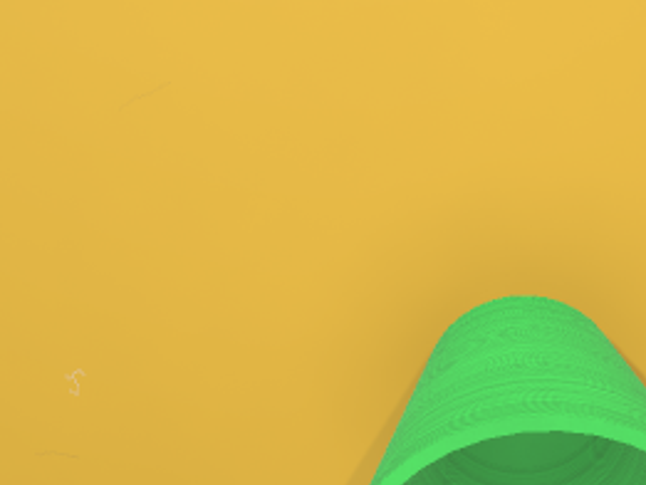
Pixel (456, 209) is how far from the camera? Approx. 9.4 inches.
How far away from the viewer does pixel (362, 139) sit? Approx. 9.4 inches.
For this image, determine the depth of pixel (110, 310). Approx. 10.4 inches.
